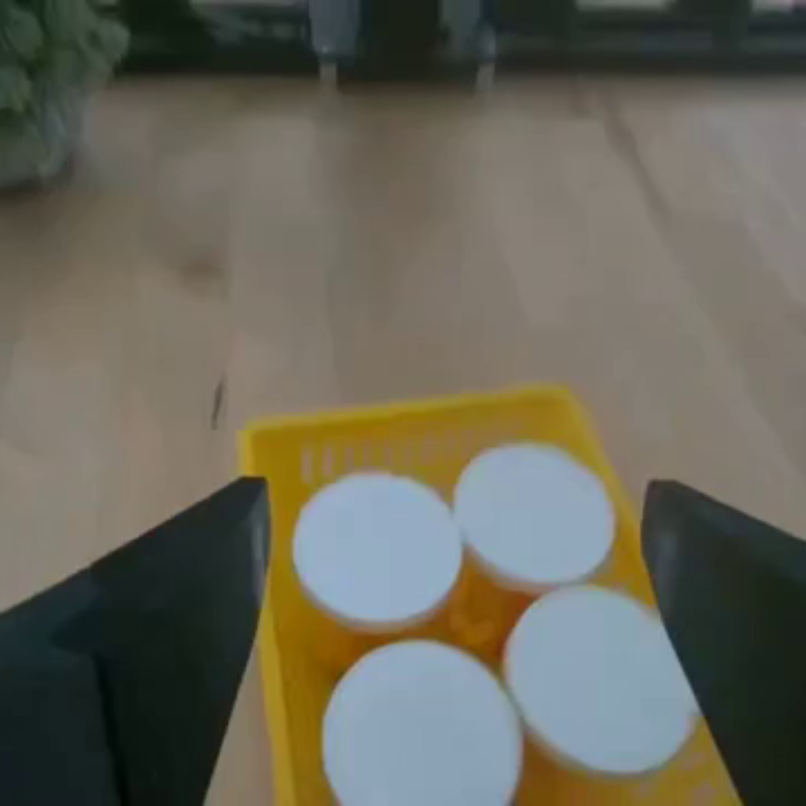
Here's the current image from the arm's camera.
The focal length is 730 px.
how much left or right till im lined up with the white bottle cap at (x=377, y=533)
left 1.3 cm
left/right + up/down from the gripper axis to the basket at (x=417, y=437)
left 0.1 cm / down 4.1 cm
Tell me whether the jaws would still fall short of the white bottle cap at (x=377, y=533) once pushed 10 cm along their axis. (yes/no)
no
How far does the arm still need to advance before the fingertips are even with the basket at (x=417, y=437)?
about 12.6 cm
